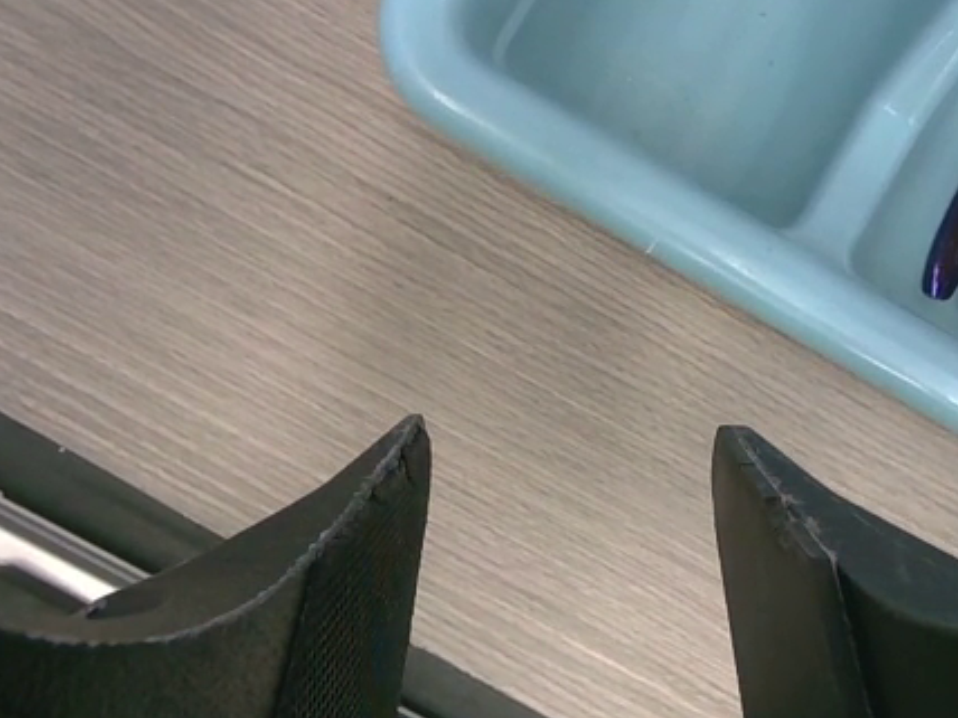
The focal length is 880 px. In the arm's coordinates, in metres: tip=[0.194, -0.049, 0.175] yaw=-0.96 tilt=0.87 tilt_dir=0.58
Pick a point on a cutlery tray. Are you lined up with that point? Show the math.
Cutlery tray: pixel (737, 23)
Going straight down, the gripper lands at: (561, 389)
Gap right in the picture: about 0.060 m
Gap up in the picture: about 0.128 m
Picture right, in the arm's axes = (cos(yaw), sin(yaw)) = (cos(-0.96), sin(-0.96)) = (0.574, -0.819)
Picture up, in the arm's axes = (-sin(yaw), cos(yaw)) = (0.819, 0.574)
Move = gap right * picture right + gap up * picture up = 0.060 * (0.574, -0.819) + 0.128 * (0.819, 0.574) = (0.139, 0.024) m
Goal = tip + move = (0.194, -0.049) + (0.139, 0.024) = (0.333, -0.025) m
Length of the move = sqrt(0.139^2 + 0.024^2) = 0.141 m
Lined up (within 0.02 m)? 0.141 >= 0.02, so no
